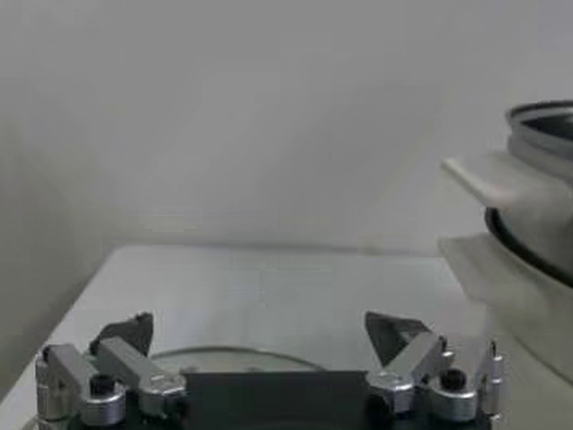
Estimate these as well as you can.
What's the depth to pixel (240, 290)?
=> 575 mm.
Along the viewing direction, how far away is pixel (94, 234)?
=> 687 mm.
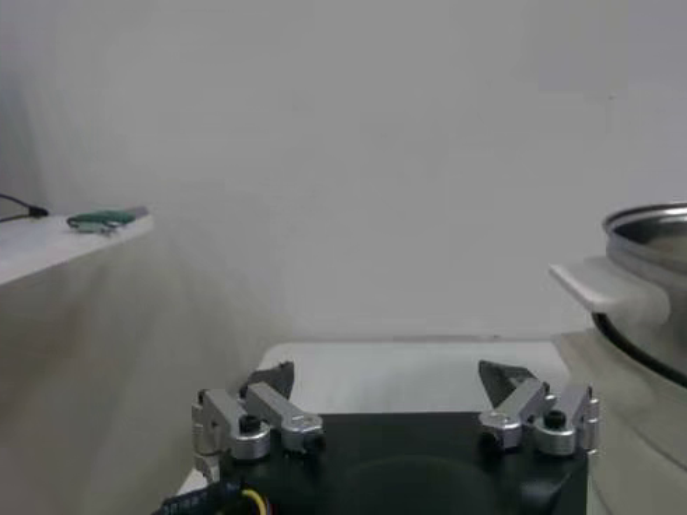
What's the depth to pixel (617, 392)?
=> 284 mm.
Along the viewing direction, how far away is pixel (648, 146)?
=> 561 mm.
